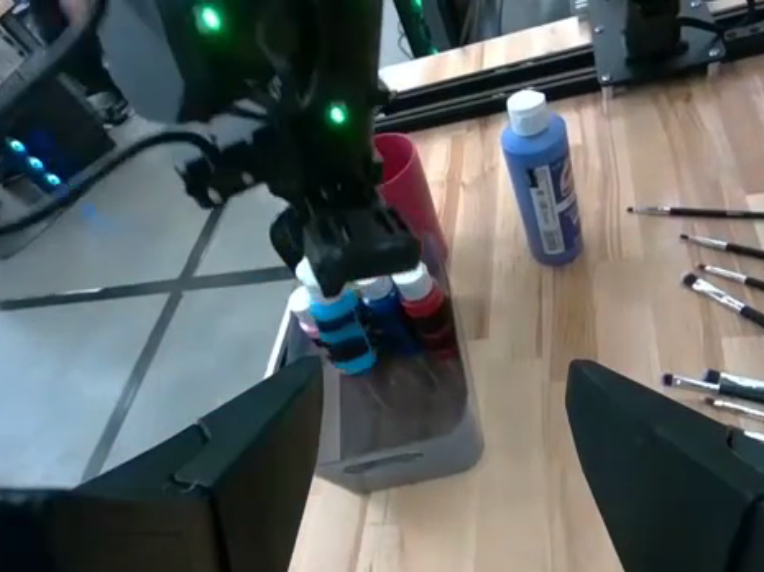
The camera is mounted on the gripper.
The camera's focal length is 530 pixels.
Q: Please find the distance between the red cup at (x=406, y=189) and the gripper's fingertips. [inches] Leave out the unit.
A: 14.3
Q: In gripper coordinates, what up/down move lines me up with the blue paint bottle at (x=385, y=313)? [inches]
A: down: 4.0
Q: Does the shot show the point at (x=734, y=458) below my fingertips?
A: yes
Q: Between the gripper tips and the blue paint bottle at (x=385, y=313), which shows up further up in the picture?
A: the blue paint bottle at (x=385, y=313)
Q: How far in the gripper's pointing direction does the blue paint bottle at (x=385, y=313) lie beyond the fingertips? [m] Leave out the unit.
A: 0.308
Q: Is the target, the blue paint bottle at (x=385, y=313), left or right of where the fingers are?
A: left
